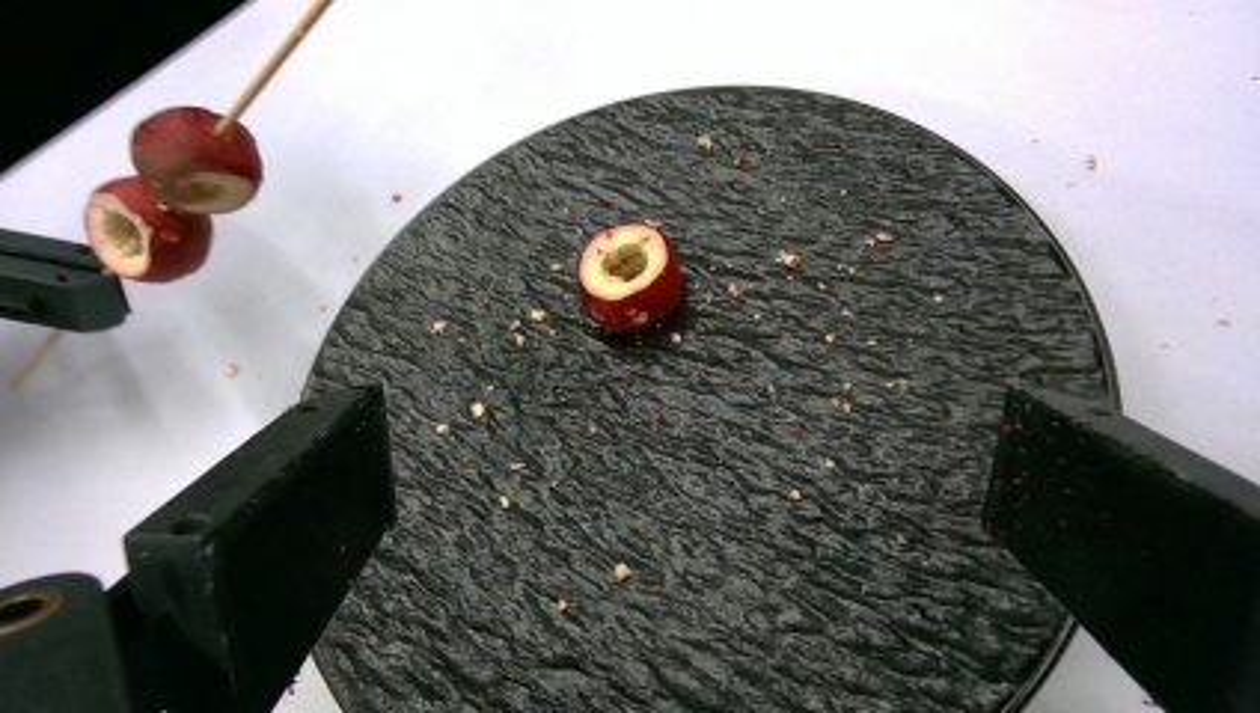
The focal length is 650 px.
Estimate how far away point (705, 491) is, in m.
0.159
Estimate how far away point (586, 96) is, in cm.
26.6
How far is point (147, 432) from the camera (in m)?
0.239
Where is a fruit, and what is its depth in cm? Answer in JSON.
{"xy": [197, 167], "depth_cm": 16.5}
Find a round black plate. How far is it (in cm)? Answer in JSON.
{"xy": [747, 453], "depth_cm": 16.2}
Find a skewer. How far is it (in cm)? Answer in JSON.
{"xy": [230, 117], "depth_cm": 16.2}
